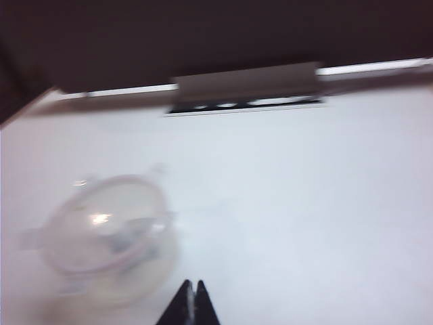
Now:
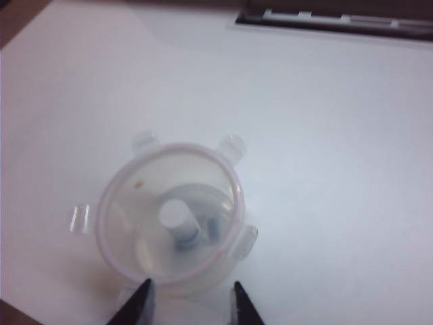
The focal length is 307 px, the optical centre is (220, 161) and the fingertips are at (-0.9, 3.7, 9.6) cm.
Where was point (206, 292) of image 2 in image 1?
[146, 296]
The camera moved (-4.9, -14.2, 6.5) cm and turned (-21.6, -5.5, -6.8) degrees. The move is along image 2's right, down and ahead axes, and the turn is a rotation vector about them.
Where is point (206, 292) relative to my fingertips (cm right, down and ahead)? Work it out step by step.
In image 1: (146, 296)
Lens distortion: small
Corrected for the turn = (146, 296) rotated by (21.6, 5.5, 6.8) degrees = (174, 165)
Shift in y = 165 − 292 = -127 px
Pixels from centre = 165 − 161 = 4 px
Depth = (focal length × move down − pixels from centre × move ahead) ÷ shift = (307 × (-14.2) − 4 × 6.5) ÷ (-127) = (-4359.4 − 26) ÷ (-127) = -4385.4 ÷ (-127) = 34.5 cm
Right of the camera = (x − centre x) × depth ÷ focal length = (206 − 220) × 34.5 ÷ 307 = -1.6 cm
Down from the camera = (y − centre y) × depth ÷ focal length = (292 − 161) × 34.5 ÷ 307 = 14.7 cm
From the fingertips = (right, down, depth) − fingertips = (-1.6, 14.7, 34.5) − (-0.9, 3.7, 9.6) = (-0.7, 11.0, 24.9) cm
If I closed now, would that point be between the fingertips? no
